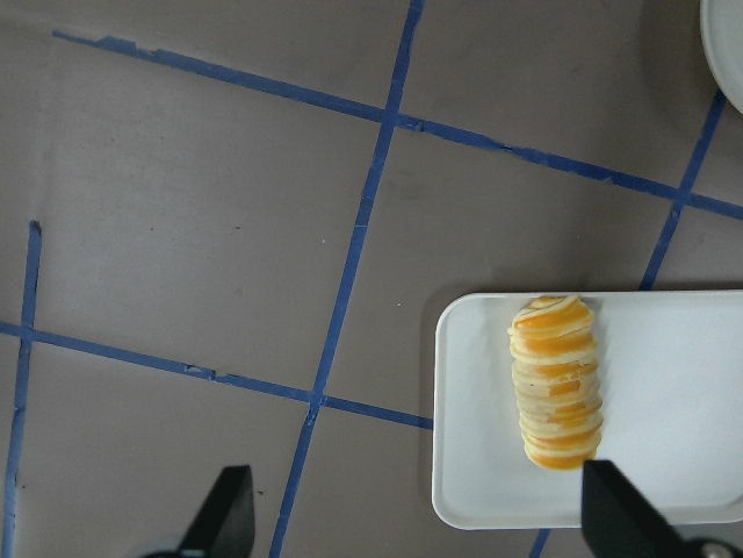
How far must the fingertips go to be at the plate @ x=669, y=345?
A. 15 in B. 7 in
A. 15 in
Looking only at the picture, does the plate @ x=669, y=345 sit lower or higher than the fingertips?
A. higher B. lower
A. higher
